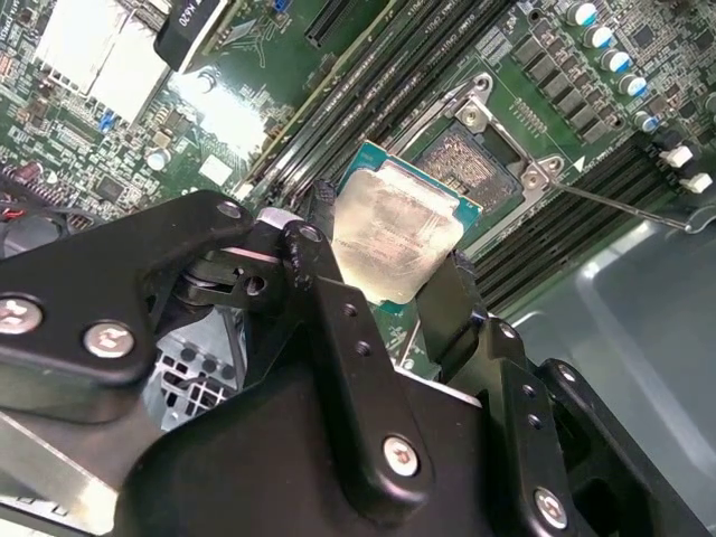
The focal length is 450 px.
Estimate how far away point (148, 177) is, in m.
0.223
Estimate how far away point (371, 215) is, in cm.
14.1
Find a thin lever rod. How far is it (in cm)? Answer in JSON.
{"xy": [627, 208], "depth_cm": 22.5}
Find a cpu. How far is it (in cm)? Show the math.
Pixel: (394, 235)
Edges: (336, 199), (440, 262)
Apparent size = √((440 − 336)² + (262 − 199)²) = 122 px
Physical size ≈ 4.1 cm
Distance = focal length × physical size ÷ apparent size = 450 × 4.1 ÷ 122 = 15.1 cm
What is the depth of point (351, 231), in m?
0.144
